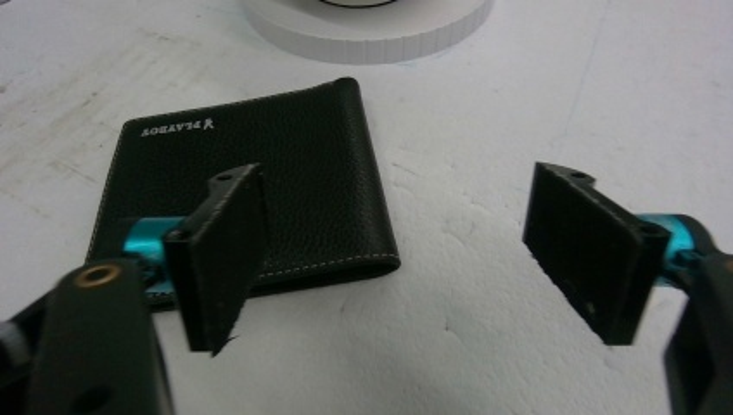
Q: what is distance of the spot at pixel <709, 286> to the camera
Reply in plain English.
A: Roughly 2.5 inches.
Q: dist the wallet at <306, 172> to the spot at pixel <274, 217>? Reply in plain English.
A: Roughly 0.9 inches in a straight line.
Q: Say the depth of the wallet at <306, 172>. Reply in plain English.
A: About 5.9 inches.
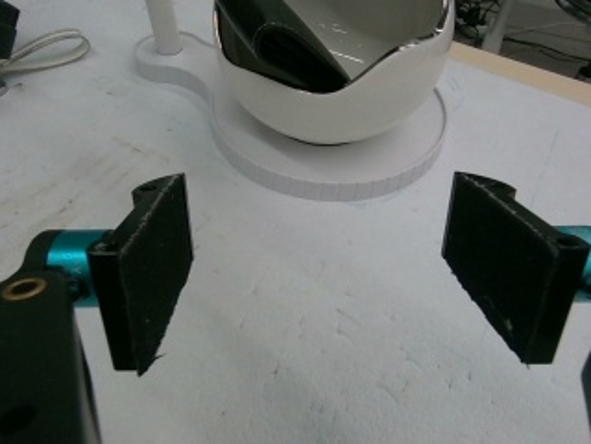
Q: what is distance of the glossy white bowl at <325, 115> to the camera
Reply in plain English.
A: Roughly 8.1 inches.
Q: dist the spot at pixel <521, 313> to the glossy white bowl at <325, 115>? Reply in plain English.
A: Roughly 5.7 inches in a straight line.
Q: Say the depth of the spot at pixel <265, 404>. Reply in plain English.
A: About 6.7 inches.
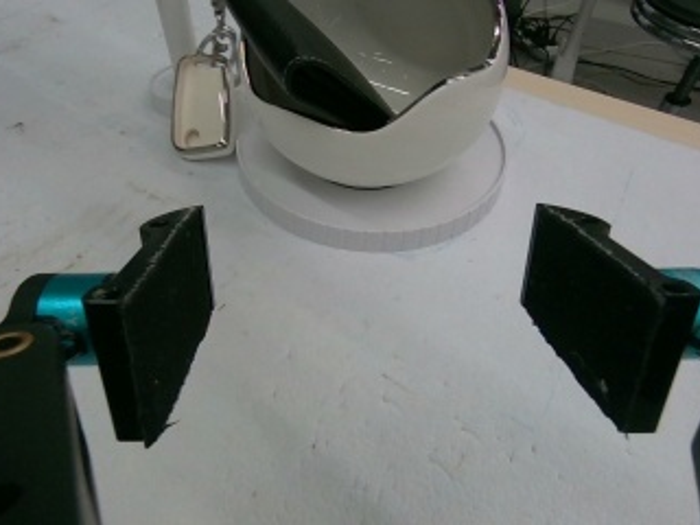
Q: what is distance of the white bowl at <436, 99> to the camera
Reply in plain English.
A: Roughly 7.9 inches.
Q: dist the white bowl at <436, 99> to the spot at pixel <53, 101>? Reply in plain English.
A: Roughly 11.5 inches in a straight line.
Q: Say the depth of the spot at pixel <670, 366>. Reply in plain English.
A: About 3.0 inches.
